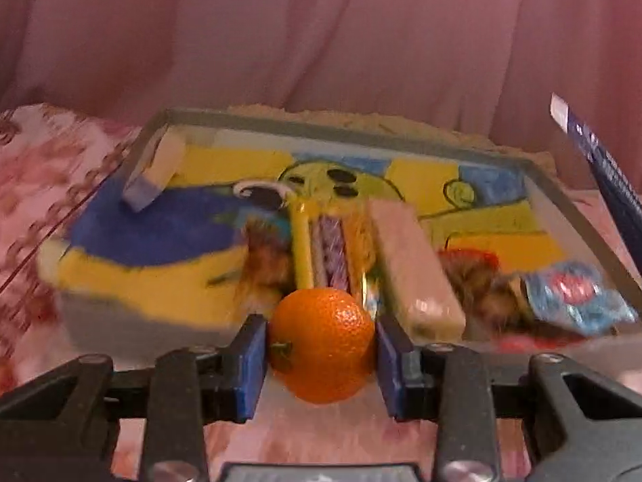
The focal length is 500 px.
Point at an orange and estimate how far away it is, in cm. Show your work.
Pixel: (322, 339)
Edge pixels: (322, 288), (322, 403)
Apparent size = 403 - 288 = 115 px
Actual size ≈ 3.3 cm
Distance = focal length × actual size / apparent size = 500 × 3.3 / 115 = 14.3 cm
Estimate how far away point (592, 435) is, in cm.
6.3
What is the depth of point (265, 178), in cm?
40.4
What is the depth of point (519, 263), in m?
0.36
